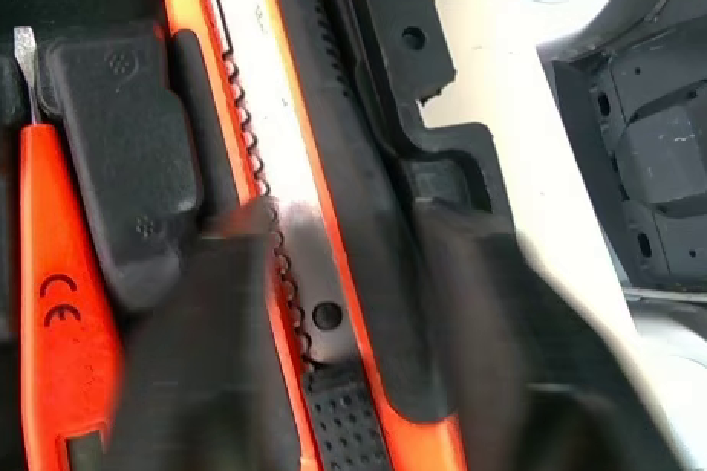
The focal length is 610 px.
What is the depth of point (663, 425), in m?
0.065
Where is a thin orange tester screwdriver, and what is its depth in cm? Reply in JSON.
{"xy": [57, 294], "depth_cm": 9.7}
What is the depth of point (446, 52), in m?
0.114
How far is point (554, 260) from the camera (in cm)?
14.1
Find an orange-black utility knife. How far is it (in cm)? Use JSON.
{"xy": [331, 202], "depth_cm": 10.7}
